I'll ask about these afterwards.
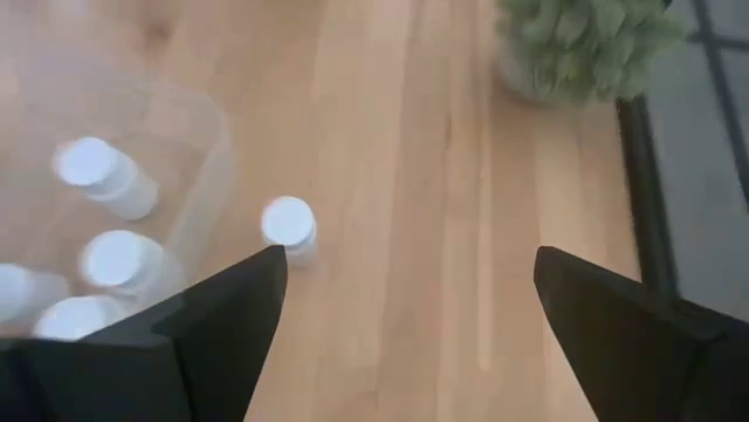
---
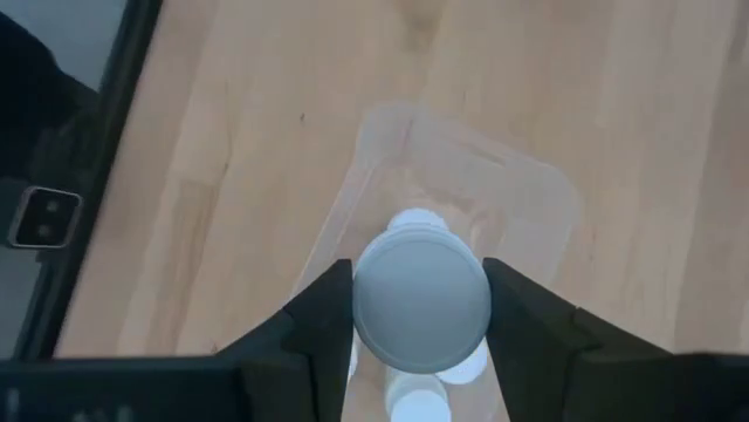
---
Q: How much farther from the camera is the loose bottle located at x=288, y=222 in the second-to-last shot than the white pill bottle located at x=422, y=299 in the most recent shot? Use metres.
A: 0.169
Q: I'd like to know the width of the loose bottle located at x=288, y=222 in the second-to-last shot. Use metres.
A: 0.038
